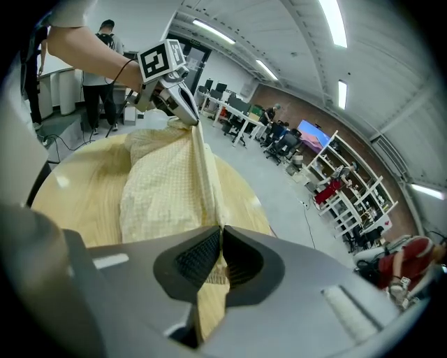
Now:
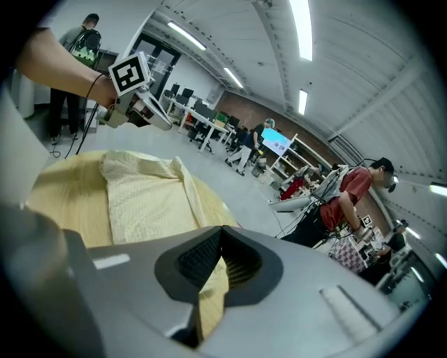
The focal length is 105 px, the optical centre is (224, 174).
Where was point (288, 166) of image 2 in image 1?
[326, 166]
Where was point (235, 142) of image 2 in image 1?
[270, 137]
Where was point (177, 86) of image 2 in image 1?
[211, 81]
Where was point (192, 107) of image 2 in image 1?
[226, 101]
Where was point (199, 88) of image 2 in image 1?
[232, 82]
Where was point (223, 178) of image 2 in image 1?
[256, 173]
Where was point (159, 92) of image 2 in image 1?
[194, 88]
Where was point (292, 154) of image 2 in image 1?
[331, 153]
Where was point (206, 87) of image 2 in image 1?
[239, 81]
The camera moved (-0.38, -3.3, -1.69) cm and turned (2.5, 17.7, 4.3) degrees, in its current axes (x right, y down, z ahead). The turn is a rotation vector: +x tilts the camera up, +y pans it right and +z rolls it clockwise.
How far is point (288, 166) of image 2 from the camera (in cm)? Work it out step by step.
Same point in image 1: (326, 166)
Lens distortion: too large to triangulate
Depth by eye ~ 363.5 cm
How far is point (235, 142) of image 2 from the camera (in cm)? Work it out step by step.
Same point in image 1: (270, 137)
Lens distortion: small
Corrected for the turn = (270, 137) rotated by (-2.5, -17.7, -4.3) degrees = (232, 143)
Parallax in x = 232 - 235 = -3 px, too small to triangulate
Depth by eye ~ 384.6 cm
